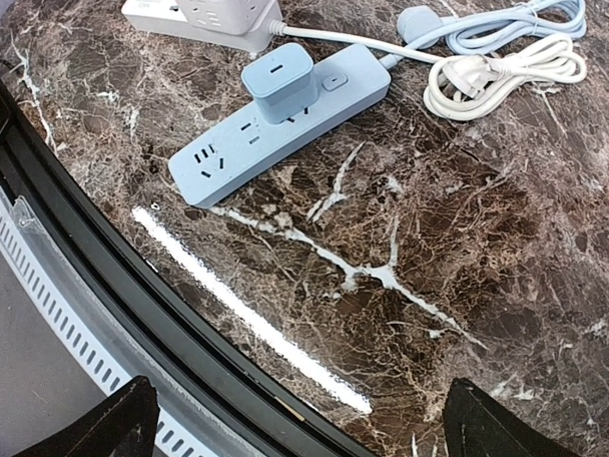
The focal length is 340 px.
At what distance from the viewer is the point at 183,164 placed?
0.23 m

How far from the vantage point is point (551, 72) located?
222 mm

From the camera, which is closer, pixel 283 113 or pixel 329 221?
pixel 283 113

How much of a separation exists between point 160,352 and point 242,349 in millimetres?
71

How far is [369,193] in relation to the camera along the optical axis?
24.7 centimetres

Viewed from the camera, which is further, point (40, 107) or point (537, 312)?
point (40, 107)

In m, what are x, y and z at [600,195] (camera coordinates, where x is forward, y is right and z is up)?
(0.226, 0.263, 0.029)

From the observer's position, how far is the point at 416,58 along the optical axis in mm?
235

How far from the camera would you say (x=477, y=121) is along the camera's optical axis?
0.800ft

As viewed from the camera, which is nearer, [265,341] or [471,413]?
[471,413]

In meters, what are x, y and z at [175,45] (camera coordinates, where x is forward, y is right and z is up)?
(0.279, -0.122, 0.173)

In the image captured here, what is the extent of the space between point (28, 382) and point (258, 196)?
1.054 feet

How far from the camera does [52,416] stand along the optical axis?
9.94 inches

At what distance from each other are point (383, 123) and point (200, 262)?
0.18 m

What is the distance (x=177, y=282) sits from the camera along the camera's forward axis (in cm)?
25.5

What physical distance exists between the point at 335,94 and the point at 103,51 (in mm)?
261

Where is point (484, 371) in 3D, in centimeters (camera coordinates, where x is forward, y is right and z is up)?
(22.5, 13.9, -11.0)

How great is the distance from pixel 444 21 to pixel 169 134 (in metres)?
0.25

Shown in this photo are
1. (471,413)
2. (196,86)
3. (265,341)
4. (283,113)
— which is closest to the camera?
(471,413)

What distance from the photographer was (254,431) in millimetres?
237

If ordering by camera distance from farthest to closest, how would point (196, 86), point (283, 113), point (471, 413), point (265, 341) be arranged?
point (196, 86), point (265, 341), point (283, 113), point (471, 413)

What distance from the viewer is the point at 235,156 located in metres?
0.23

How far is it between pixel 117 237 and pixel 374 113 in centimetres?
23.5
